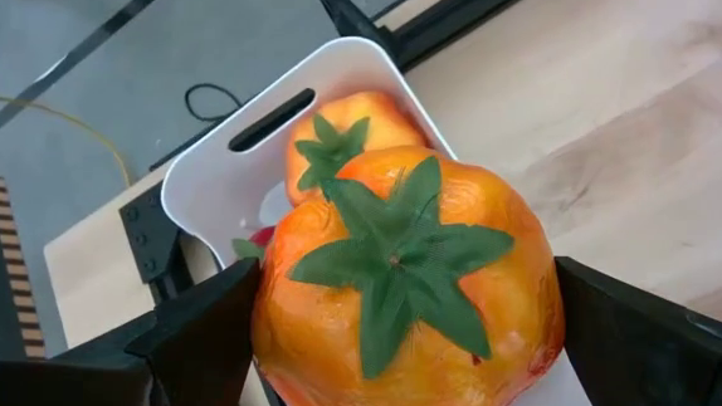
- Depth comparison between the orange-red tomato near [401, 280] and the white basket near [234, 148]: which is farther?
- The white basket.
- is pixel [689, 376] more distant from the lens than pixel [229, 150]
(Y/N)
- N.
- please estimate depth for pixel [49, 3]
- 68.9 in.
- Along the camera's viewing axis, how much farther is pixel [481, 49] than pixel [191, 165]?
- 1.5 in.
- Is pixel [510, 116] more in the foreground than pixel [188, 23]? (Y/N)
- Y.
